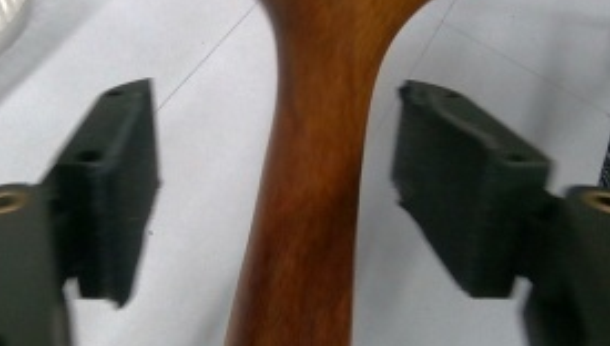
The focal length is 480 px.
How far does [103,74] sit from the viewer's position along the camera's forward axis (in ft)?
0.72

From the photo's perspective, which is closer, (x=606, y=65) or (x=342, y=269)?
(x=342, y=269)

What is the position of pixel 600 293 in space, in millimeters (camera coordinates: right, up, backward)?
(37, -15, -66)

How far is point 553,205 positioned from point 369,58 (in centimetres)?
4.2

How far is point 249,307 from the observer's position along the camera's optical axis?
0.10m

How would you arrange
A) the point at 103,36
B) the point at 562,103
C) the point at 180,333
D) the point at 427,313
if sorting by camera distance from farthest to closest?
the point at 562,103
the point at 103,36
the point at 427,313
the point at 180,333

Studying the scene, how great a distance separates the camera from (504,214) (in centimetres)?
8.8

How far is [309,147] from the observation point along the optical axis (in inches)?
3.77

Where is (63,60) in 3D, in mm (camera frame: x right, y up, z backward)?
(-116, 54, -219)

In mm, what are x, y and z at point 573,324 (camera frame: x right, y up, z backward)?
(37, -21, -73)

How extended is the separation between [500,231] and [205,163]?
148mm

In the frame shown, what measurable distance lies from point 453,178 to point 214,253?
12.5 centimetres

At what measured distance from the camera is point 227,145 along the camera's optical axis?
22.0 cm

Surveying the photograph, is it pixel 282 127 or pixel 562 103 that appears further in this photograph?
pixel 562 103

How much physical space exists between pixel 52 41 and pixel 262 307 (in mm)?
194

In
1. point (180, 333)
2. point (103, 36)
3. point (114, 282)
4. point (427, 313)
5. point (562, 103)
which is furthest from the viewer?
point (562, 103)

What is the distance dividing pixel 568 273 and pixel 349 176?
4.0 cm

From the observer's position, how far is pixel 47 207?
0.239ft

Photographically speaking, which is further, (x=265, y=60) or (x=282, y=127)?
(x=265, y=60)

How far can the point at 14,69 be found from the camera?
0.690 feet

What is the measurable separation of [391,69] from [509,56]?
76 mm

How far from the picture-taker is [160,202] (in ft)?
0.66

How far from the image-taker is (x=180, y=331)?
180mm
